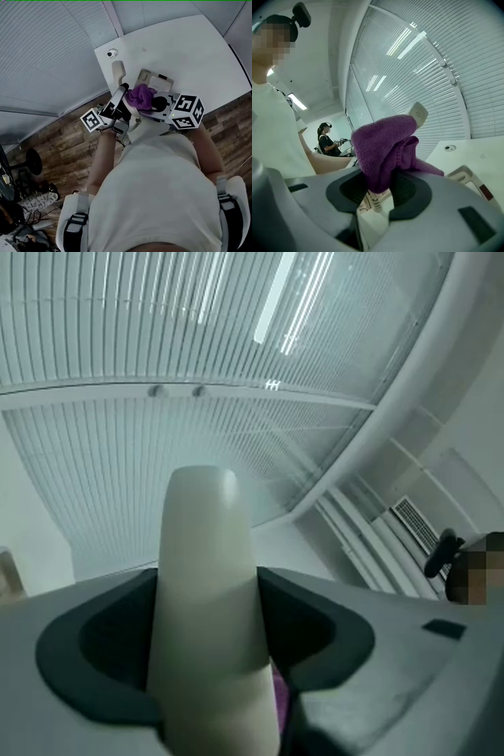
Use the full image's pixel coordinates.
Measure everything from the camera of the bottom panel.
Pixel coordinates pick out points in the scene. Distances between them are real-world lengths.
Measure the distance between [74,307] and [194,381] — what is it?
0.30m

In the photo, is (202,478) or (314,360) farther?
(314,360)

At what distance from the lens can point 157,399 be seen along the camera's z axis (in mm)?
411

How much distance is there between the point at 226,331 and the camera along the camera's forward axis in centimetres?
36.2

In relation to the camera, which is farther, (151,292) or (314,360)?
(314,360)

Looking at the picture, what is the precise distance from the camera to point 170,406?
449 millimetres

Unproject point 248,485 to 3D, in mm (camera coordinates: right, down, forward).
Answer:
(-13, -91, 1075)

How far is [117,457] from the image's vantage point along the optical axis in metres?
0.47

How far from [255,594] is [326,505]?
2078 mm

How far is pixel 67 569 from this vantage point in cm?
55.7

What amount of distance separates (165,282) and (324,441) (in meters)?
1.13

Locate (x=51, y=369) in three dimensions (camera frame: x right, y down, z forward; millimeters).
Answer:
(-355, -234, 214)

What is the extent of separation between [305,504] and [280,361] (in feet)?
5.12

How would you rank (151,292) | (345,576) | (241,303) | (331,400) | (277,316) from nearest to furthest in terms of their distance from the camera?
(151,292) < (241,303) < (277,316) < (331,400) < (345,576)

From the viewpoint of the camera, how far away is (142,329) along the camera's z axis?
265 millimetres

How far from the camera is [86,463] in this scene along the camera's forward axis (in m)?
0.42

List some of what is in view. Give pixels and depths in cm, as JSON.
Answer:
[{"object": "handset", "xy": [208, 624], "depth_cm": 9.3}]

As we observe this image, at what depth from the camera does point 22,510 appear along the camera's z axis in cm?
27.9
